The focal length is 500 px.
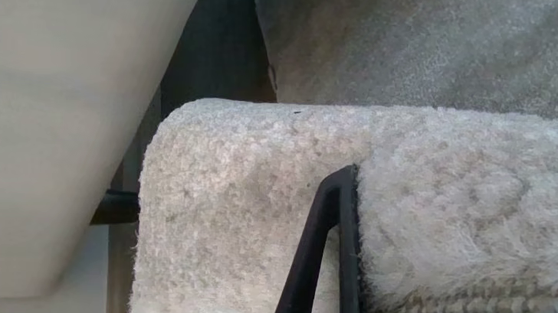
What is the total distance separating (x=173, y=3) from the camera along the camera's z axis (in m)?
0.272

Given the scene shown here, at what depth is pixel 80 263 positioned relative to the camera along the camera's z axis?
776mm

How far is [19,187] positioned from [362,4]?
1.034ft

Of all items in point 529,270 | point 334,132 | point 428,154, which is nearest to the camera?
point 529,270

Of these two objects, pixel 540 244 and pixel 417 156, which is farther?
pixel 417 156

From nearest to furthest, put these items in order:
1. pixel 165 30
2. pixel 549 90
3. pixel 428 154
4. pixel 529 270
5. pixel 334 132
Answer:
pixel 529 270
pixel 428 154
pixel 334 132
pixel 549 90
pixel 165 30

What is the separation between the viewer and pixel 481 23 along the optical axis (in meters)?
0.296

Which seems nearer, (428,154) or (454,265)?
(454,265)

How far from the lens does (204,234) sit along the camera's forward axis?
0.501 ft

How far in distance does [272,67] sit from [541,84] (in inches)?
13.83

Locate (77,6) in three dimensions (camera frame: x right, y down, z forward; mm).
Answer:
(-96, -72, 261)

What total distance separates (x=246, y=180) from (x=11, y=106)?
0.762ft

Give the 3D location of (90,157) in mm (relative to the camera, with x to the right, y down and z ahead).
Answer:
(-139, 2, 391)

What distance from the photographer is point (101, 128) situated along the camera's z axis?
0.360 meters

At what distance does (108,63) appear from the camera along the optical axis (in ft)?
0.987

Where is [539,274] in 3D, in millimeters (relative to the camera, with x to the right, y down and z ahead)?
(50, 22, 86)

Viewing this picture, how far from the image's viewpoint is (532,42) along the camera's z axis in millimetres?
259

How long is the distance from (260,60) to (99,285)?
1.430ft

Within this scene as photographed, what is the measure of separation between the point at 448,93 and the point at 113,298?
0.641 meters

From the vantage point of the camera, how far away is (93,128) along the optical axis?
0.358 m

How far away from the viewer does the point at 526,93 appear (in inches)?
9.98

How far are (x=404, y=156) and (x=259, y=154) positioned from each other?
4.7cm

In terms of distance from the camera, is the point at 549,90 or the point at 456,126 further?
the point at 549,90
